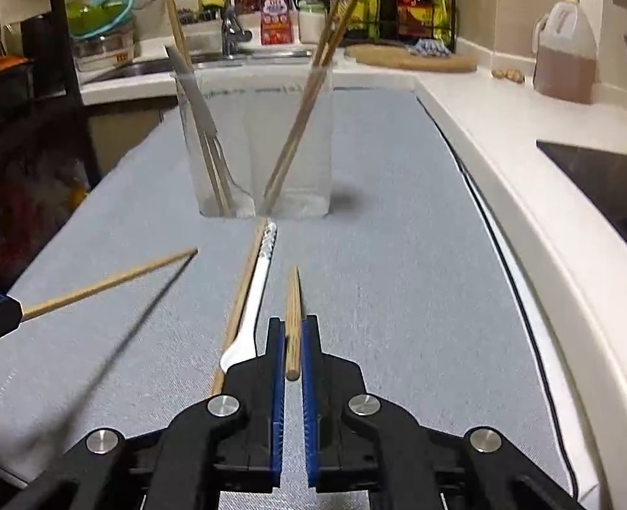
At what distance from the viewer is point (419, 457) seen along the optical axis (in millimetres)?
65

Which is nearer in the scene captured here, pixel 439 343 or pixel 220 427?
pixel 220 427

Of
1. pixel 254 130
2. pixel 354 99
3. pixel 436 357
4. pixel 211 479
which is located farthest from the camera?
pixel 354 99

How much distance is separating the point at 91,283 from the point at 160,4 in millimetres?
1304

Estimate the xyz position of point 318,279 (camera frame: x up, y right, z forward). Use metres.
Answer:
(-0.020, 0.004, 0.326)

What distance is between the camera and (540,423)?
0.675ft

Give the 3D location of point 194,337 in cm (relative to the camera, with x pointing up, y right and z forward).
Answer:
(-6.1, -8.7, 27.4)

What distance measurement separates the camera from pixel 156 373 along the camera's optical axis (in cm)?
24.7

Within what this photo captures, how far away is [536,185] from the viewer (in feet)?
1.13

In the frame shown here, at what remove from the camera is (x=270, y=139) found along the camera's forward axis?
361mm

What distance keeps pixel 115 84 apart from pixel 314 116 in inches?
29.96

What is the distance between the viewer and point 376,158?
51.3cm

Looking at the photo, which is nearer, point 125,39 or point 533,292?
point 533,292

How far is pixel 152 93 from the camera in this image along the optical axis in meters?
0.81

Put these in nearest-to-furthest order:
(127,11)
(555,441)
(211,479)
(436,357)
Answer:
(211,479)
(555,441)
(436,357)
(127,11)

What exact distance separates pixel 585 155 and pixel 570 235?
0.22 metres

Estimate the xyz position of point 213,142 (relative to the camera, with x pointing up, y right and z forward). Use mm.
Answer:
(110, -98, 364)

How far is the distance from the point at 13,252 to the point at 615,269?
1036mm

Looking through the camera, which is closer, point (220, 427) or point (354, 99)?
point (220, 427)

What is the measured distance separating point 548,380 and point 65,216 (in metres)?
1.12

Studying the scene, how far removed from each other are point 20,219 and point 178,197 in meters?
0.58

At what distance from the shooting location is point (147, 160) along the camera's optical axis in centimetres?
54.1

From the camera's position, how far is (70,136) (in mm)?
839
